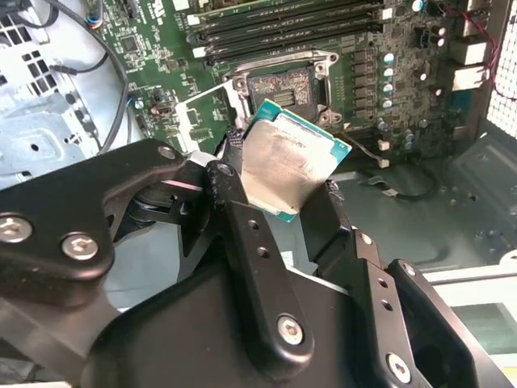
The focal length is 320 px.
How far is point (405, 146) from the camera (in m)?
0.31
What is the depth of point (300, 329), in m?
0.06
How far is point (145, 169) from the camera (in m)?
0.09
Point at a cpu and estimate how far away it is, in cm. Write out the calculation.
Position in the image: (291, 166)
Edge pixels: (242, 140), (319, 184)
Span in the image = sqrt((319 - 242)**2 + (184 - 140)**2) = 89 px
Actual span ~ 4.1 cm
Depth = focal length * actual span / span in the image = 320 * 4.1 / 89 = 14.7 cm
